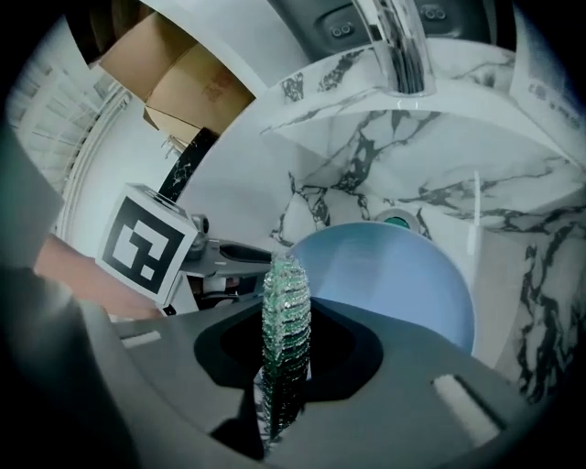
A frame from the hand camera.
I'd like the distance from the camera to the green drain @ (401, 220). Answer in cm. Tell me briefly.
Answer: 15.4cm, roughly.
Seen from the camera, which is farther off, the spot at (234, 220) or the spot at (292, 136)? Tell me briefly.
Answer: The spot at (234, 220) is farther.
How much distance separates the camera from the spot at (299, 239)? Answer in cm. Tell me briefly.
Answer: 22.8cm from the camera.
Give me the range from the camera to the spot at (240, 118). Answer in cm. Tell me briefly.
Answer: The spot at (240, 118) sits about 16.0cm away.
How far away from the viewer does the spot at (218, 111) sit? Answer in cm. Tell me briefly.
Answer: Close to 44.3cm.
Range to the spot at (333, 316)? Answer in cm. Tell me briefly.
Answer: The spot at (333, 316) sits about 6.8cm away.
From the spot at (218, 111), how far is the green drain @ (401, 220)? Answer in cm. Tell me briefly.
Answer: 73.9cm or so.
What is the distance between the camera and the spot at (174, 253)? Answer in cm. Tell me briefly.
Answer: The depth is 7.1cm.
